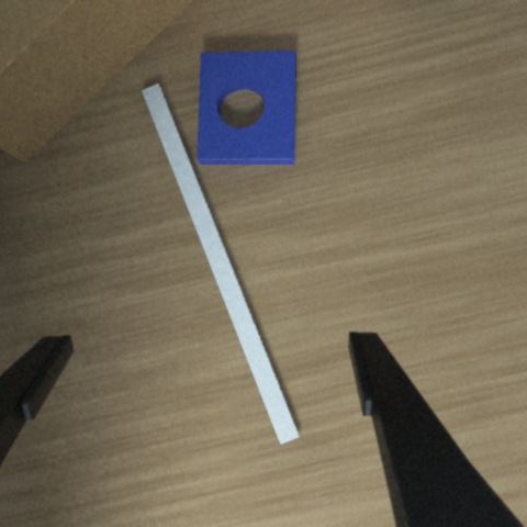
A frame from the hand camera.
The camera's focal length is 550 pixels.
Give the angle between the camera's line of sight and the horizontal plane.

82 degrees

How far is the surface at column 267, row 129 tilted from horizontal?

0 degrees

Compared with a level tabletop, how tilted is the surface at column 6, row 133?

90 degrees

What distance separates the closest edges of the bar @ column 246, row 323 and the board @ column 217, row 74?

0.005 metres

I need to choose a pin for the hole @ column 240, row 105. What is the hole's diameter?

0.030 metres

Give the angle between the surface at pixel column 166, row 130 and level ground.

0 degrees

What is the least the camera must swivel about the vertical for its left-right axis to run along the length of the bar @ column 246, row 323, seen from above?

68 degrees

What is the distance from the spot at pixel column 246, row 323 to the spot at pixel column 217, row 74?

0.155 metres

